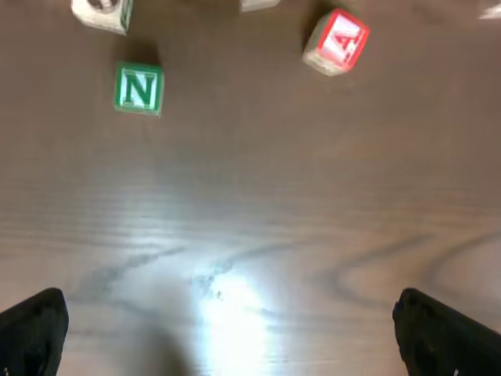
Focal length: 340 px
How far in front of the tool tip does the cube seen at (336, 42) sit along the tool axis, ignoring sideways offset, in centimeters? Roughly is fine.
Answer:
18 centimeters.
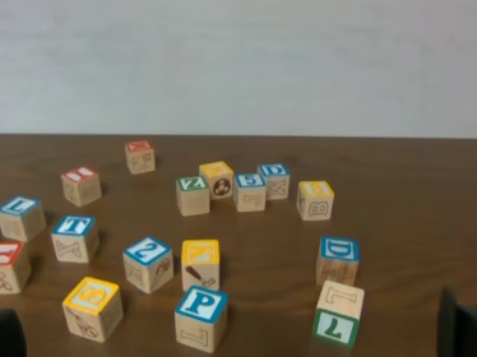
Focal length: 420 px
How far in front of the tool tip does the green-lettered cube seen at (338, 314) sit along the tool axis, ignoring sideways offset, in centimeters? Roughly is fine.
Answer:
16 centimeters.
